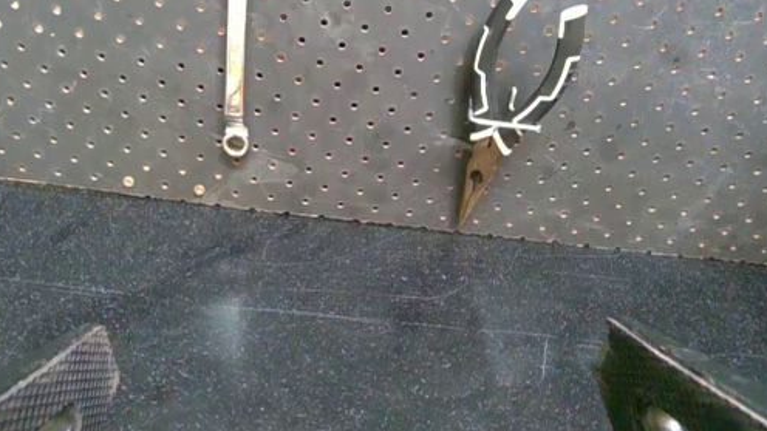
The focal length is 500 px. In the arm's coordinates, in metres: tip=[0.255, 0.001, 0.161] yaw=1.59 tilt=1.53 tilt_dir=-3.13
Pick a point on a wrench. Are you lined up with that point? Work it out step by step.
Wrench: pixel (235, 20)
Where the gripper would land if lowered vertically: below the image
Offset right in the image ≈ -0.084 m
Offset up in the image ≈ 0.249 m
Image right, in the arm's axes = (cos(yaw), sin(yaw)) = (cos(1.59), sin(1.59)) = (-0.019, 1.000)
Image up, in the arm's axes = (-sin(yaw), cos(yaw)) = (-1.000, -0.019)
Move = offset right * image right + offset up * image up = -0.084 * (-0.019, 1.000) + 0.249 * (-1.000, -0.019) = (-0.247, -0.089) m
Goal = tip + move = (0.255, 0.001) + (-0.247, -0.089) = (0.008, -0.088) m
Length of the move = sqrt((-0.247)^2 + (-0.089)^2) = 0.263 m
Lined up (within 0.02 m)? 0.263 >= 0.02, so no
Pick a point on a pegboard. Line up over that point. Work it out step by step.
Pegboard: pixel (44, 44)
Where the gripper would land if lowered vertically: below the image
Offset right in the image ≈ -0.210 m
Offset up in the image ≈ 0.246 m
Image right, in the arm's axes = (cos(yaw), sin(yaw)) = (cos(1.59), sin(1.59)) = (-0.019, 1.000)
Image up, in the arm's axes = (-sin(yaw), cos(yaw)) = (-1.000, -0.019)
Move = offset right * image right + offset up * image up = -0.210 * (-0.019, 1.000) + 0.246 * (-1.000, -0.019) = (-0.242, -0.215) m
Goal = tip + move = (0.255, 0.001) + (-0.242, -0.215) = (0.013, -0.214) m
Length of the move = sqrt((-0.242)^2 + (-0.215)^2) = 0.324 m
Lined up already (within 0.02 m)? 0.324 >= 0.02, so no
